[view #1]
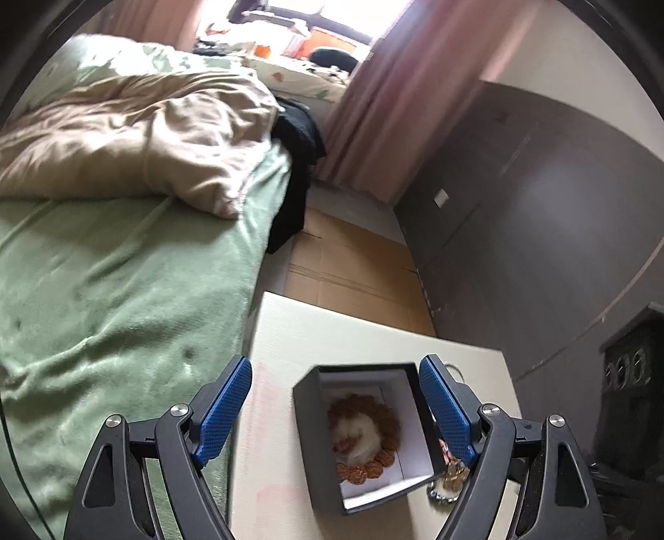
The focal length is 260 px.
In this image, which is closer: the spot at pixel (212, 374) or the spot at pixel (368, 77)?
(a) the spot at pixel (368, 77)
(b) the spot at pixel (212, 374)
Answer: b
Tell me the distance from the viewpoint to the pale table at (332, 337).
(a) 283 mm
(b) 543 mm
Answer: a
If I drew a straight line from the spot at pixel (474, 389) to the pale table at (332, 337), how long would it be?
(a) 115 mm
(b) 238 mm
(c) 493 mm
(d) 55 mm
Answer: b
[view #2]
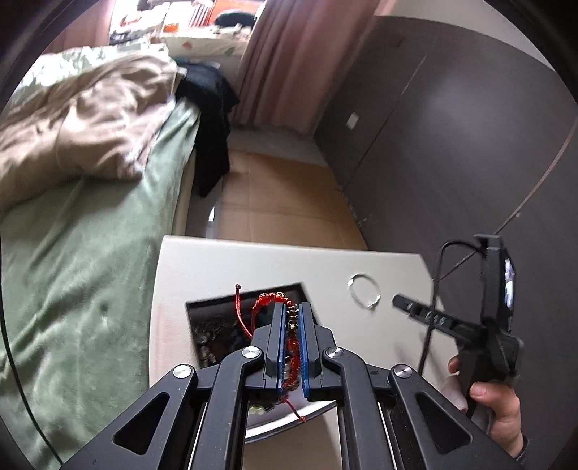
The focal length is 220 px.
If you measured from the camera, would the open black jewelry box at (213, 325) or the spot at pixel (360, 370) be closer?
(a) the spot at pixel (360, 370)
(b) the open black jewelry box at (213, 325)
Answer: a
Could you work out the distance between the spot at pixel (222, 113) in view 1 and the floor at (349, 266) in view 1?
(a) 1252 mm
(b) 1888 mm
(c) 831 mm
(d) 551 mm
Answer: c
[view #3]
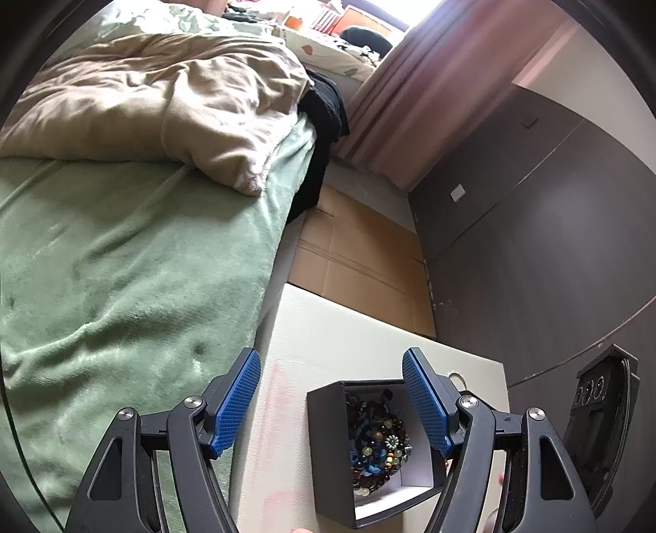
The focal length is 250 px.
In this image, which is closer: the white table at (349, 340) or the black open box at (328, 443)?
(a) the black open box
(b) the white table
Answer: a
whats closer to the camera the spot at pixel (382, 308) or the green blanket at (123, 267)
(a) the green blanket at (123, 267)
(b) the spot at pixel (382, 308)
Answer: a
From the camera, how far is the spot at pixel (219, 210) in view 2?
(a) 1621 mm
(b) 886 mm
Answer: b
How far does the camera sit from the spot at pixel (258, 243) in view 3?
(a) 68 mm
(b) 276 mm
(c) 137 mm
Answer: b
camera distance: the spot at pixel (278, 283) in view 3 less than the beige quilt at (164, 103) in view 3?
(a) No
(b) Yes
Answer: a
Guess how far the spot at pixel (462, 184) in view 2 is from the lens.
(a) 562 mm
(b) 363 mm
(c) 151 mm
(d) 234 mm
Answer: a
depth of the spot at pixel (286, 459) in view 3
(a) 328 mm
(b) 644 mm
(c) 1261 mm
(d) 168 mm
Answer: d
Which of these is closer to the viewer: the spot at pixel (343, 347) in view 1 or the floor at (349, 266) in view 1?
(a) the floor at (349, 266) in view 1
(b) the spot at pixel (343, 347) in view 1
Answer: b
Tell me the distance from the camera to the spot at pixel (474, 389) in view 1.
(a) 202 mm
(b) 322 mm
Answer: b
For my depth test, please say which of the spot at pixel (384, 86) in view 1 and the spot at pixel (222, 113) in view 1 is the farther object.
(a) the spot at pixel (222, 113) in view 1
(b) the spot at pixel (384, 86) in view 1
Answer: b
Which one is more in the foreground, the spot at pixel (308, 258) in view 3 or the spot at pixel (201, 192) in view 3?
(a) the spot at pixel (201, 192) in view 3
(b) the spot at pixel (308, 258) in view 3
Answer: a
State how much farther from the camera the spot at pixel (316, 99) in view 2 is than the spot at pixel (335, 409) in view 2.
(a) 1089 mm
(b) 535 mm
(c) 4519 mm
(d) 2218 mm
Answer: a
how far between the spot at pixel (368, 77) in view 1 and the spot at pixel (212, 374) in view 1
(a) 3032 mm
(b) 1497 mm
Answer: b
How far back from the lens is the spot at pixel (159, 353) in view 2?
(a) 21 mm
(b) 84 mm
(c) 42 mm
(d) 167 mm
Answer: d
